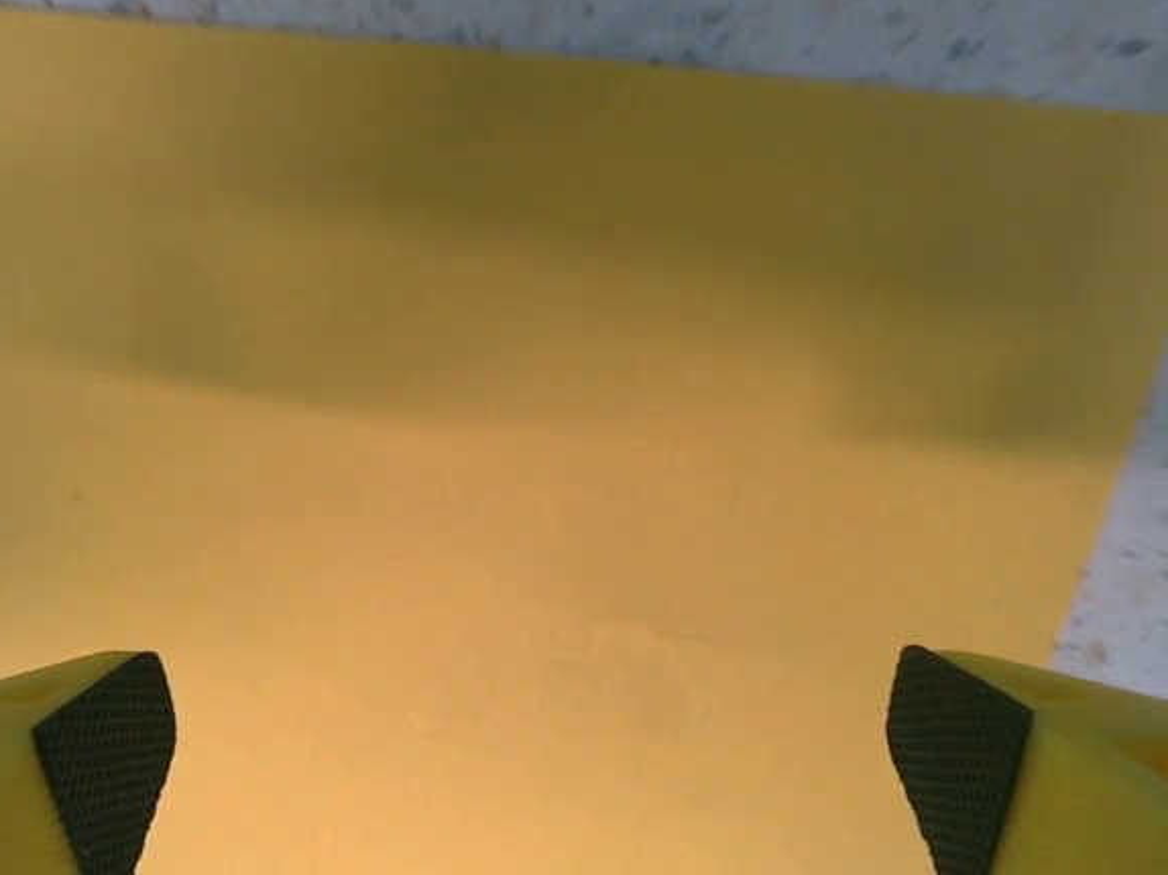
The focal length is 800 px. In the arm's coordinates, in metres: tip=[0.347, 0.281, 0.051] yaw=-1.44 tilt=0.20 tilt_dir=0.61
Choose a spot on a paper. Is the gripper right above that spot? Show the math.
Paper: pixel (528, 428)
Going straight down, the gripper lands at: (553, 539)
Offset right in the picture ~ -0.005 m
Offset up in the picture ~ 0.019 m
Picture right, in the arm's axes = (cos(yaw), sin(yaw)) = (cos(-1.44), sin(-1.44)) = (0.130, -0.991)
Picture up, in the arm's axes = (-sin(yaw), cos(yaw)) = (0.991, 0.130)
Move = offset right * picture right + offset up * picture up = -0.005 * (0.130, -0.991) + 0.019 * (0.991, 0.130) = (0.018, 0.007) m
Target = tip + move = (0.347, 0.281) + (0.018, 0.007) = (0.365, 0.288) m
Distance to move = sqrt(0.018**2 + 0.007**2) = 0.019 m
Lined up (within 0.02 m)? 0.019 < 0.02, so yes
